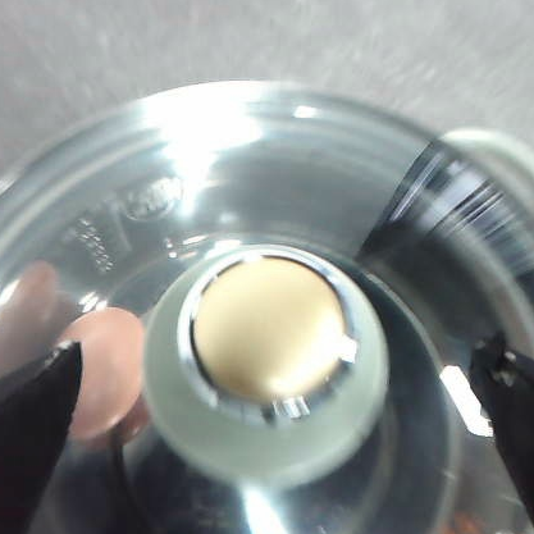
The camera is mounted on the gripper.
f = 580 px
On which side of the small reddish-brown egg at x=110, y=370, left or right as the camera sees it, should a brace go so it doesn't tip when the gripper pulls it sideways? right
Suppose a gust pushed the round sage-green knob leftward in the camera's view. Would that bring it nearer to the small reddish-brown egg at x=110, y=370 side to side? yes
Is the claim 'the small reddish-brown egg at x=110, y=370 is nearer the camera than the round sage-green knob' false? yes
